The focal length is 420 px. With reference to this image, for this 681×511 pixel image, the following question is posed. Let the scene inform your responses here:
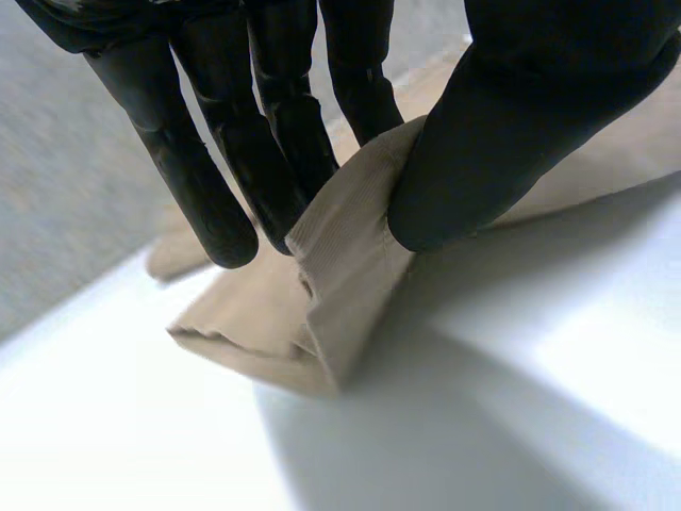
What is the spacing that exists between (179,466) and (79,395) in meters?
0.166

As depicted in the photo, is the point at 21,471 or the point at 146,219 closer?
the point at 21,471

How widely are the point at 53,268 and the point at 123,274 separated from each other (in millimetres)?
131

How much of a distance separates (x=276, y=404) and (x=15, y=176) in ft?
1.890

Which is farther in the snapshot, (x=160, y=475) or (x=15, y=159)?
(x=15, y=159)

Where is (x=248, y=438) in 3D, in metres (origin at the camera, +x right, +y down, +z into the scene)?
(-0.041, 0.078, 0.181)

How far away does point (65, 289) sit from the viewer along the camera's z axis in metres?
0.613

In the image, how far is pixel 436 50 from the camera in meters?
0.798

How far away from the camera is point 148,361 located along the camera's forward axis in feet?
0.961

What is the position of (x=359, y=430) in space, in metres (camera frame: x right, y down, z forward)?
(0.007, 0.065, 0.157)

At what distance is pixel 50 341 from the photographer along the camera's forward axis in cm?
46.7

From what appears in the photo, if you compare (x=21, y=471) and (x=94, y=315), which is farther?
(x=94, y=315)

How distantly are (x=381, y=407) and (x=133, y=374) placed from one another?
0.672ft

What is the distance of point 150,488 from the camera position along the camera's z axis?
0.184 meters

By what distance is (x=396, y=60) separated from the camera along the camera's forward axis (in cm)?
76.5

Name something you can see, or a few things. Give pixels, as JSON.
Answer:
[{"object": "fabric", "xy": [342, 277]}]

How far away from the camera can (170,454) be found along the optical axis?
19.8 centimetres

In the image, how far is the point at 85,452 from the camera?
0.235m
